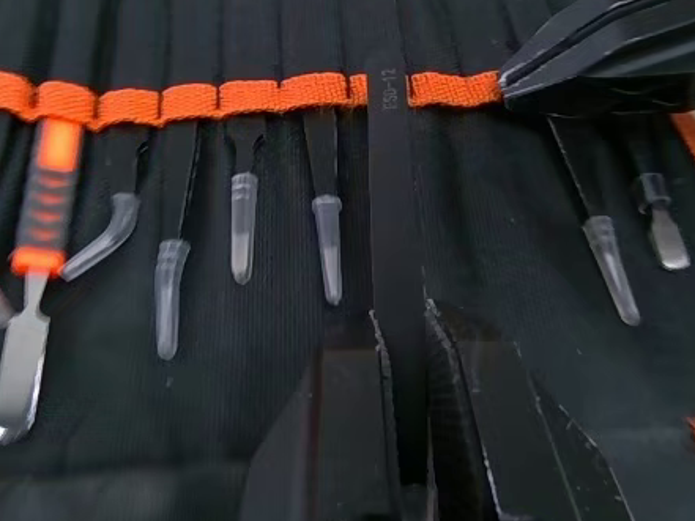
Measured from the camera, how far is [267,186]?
145 mm

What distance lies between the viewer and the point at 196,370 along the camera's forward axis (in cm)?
12.3

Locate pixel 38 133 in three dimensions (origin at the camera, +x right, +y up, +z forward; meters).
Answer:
(-0.072, 0.030, 0.143)

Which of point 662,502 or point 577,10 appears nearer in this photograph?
point 662,502

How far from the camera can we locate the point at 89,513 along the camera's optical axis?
105 mm

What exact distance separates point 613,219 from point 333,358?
9.9 centimetres

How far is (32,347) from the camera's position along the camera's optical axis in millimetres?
122

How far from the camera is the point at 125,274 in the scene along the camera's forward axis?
0.13 meters

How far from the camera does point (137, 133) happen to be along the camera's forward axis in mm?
150

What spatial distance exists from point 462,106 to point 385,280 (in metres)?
0.07

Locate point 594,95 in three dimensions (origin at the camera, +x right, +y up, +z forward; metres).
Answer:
(0.060, 0.040, 0.149)

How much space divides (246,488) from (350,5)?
15.1 cm

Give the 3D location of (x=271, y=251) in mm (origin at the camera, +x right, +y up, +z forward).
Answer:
(-17, 2, 136)

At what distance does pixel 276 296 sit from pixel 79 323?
4.0cm

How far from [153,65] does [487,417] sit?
0.13 m

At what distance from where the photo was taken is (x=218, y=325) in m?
0.13

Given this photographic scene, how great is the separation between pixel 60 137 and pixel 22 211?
0.02m

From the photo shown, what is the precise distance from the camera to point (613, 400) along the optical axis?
0.13 meters

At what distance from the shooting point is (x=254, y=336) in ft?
0.41

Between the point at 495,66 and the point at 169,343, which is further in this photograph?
the point at 495,66

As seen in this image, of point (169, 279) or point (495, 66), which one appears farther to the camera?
point (495, 66)
